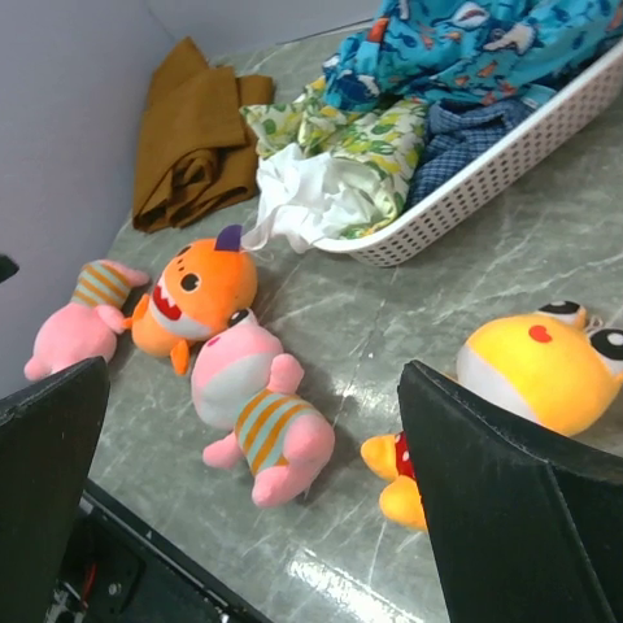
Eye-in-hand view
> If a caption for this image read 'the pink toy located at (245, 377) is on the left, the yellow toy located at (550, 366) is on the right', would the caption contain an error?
No.
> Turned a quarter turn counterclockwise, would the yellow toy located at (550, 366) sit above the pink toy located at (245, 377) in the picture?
Yes.
